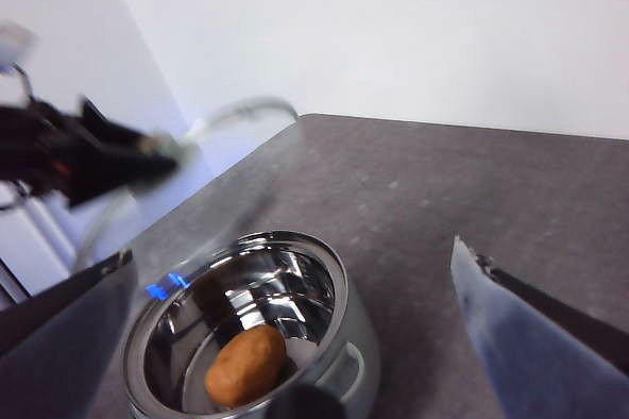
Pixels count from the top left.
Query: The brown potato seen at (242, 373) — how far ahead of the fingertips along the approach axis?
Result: 9.5 inches.
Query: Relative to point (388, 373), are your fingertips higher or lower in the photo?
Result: Higher.
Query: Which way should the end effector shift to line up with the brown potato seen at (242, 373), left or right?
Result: Left.
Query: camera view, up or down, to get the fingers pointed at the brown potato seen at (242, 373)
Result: Down.
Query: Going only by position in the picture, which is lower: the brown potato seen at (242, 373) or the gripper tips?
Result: The brown potato seen at (242, 373).
